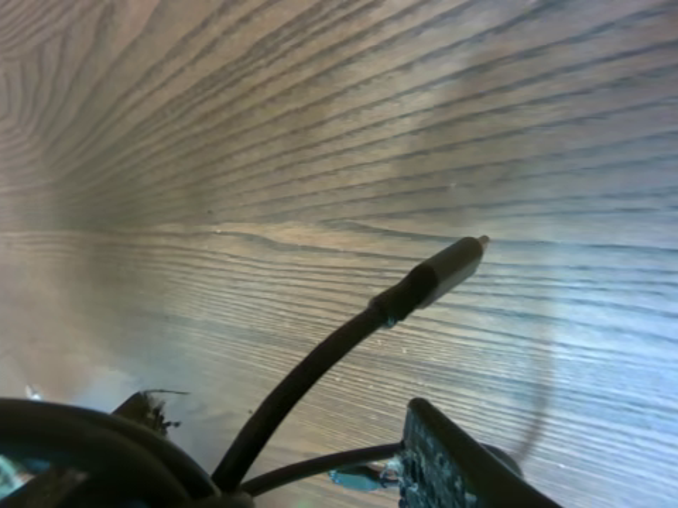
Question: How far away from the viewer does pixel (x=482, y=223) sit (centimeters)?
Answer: About 16.9 cm.

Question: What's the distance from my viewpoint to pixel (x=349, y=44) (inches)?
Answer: About 6.3 in.

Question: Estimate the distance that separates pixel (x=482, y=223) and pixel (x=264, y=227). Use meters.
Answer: About 0.107 m.

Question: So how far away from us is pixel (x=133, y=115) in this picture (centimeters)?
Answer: About 24.1 cm.

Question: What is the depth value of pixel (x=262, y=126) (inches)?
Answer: About 7.8 in.

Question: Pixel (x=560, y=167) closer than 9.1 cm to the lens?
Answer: No.

